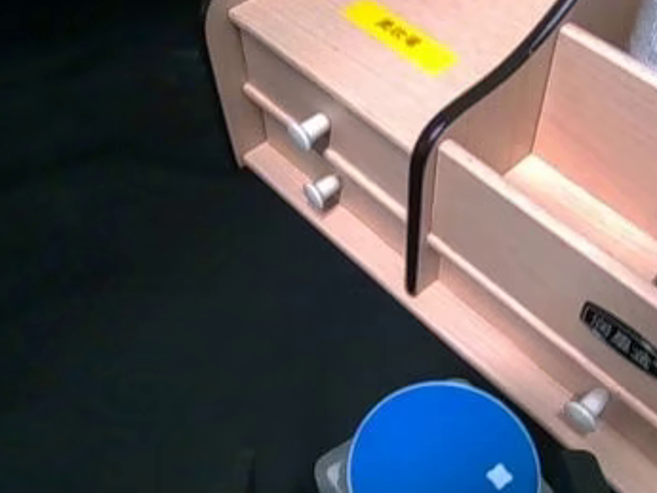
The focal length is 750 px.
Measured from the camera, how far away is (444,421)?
0.714 feet

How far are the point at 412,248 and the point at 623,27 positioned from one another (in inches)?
4.45

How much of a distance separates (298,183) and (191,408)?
11.0 cm

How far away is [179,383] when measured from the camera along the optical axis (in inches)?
11.45

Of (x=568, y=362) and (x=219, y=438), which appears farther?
(x=219, y=438)

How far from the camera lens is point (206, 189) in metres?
0.347

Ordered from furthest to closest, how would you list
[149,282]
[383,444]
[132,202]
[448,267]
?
[132,202] → [149,282] → [448,267] → [383,444]

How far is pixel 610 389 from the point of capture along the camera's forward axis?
231 mm

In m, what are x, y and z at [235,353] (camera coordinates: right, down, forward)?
(-0.036, 0.042, 0.297)

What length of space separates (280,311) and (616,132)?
0.477 ft

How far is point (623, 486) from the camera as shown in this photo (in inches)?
9.91

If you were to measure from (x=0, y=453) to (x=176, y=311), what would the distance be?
3.20 inches

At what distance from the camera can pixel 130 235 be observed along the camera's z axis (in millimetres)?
334

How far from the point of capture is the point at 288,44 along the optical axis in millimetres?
277

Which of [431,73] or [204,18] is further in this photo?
[204,18]

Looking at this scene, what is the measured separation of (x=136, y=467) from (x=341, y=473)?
0.085 m

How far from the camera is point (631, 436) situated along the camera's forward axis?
0.830 ft

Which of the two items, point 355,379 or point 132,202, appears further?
point 132,202

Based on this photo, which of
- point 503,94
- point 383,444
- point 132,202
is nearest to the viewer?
point 383,444

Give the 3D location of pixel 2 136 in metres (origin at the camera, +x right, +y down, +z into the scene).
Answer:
(-0.160, -0.054, 0.376)

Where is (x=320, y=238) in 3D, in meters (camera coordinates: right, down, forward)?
(-0.003, -0.003, 0.326)

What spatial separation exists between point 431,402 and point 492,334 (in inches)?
2.91

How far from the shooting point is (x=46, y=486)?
0.272 metres
